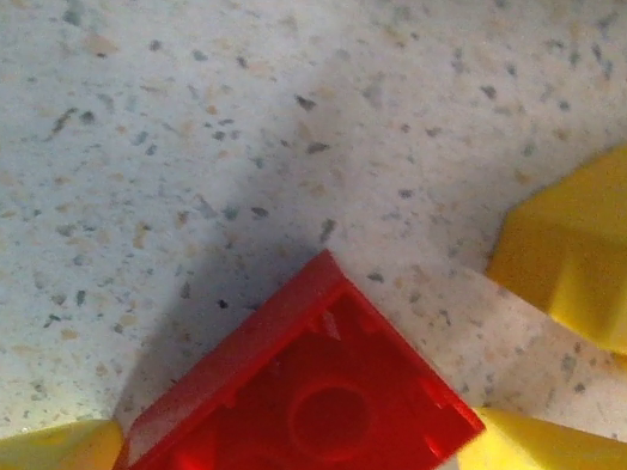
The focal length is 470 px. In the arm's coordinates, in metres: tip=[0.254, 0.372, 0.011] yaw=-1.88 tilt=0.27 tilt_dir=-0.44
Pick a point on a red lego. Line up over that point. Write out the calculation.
Red lego: pixel (294, 435)
Going straight down, the gripper lands at: (285, 434)
Offset right in the picture ≈ 0.001 m
Offset up in the picture ≈ 0.014 m
Picture right, in the arm's axes = (cos(yaw), sin(yaw)) = (cos(-1.88), sin(-1.88)) = (-0.304, -0.953)
Picture up, in the arm's axes = (-sin(yaw), cos(yaw)) = (0.953, -0.304)
Move = offset right × picture right + offset up × picture up = 0.001 × (-0.304, -0.953) + 0.014 × (0.953, -0.304) = (0.013, -0.005) m
New position = tip + move = (0.254, 0.372) + (0.013, -0.005) = (0.267, 0.367) m
Distance to move = √(0.013² + (-0.005)²) = 0.014 m
Lined up before moving (within 0.02 m)? 0.014 < 0.02, so yes
